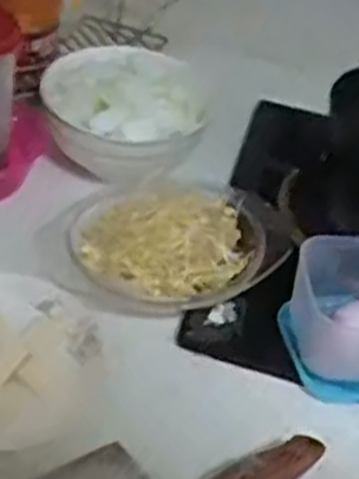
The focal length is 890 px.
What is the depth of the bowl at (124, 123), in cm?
90.6
